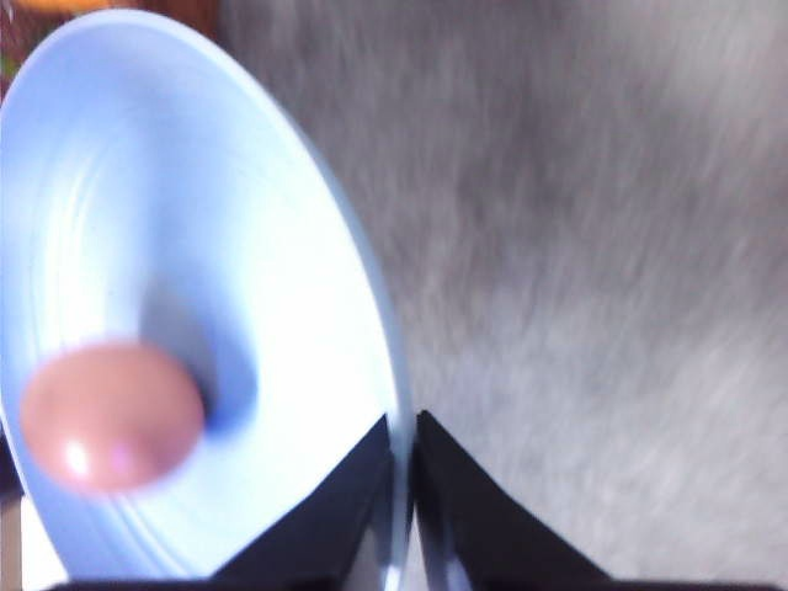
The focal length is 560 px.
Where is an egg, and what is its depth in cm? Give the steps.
Location: (111, 419)
Edges: (101, 342), (124, 494)
Span in the image = √((124 − 101)² + (494 − 342)²) = 154 px
Physical span ≈ 4.7 cm
Distance = focal length × physical span / span in the image = 560 × 4.7 / 154 = 17.1 cm
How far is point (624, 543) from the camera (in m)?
0.178
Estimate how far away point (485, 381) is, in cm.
20.4
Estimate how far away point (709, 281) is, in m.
0.156
